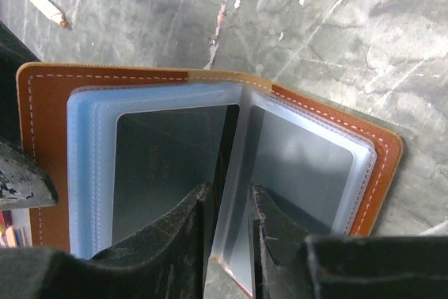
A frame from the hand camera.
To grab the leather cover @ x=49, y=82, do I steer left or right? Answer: left
